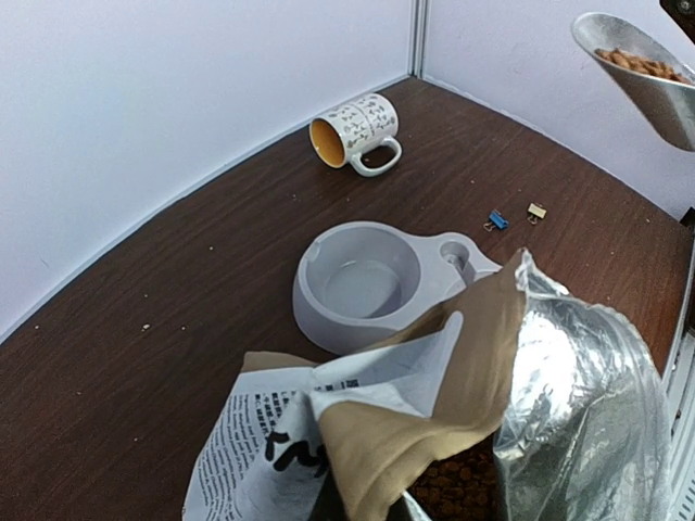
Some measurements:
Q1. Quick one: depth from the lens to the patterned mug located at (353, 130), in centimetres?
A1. Its depth is about 50.4cm.

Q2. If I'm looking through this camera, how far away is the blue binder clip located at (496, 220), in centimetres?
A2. Around 48.6cm.

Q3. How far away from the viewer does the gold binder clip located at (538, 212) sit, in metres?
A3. The depth is 0.497m.

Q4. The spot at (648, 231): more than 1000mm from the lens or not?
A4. No.

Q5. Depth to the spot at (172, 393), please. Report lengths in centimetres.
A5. The spot at (172, 393) sits about 35.3cm away.

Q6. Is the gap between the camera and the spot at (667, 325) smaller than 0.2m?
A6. No.

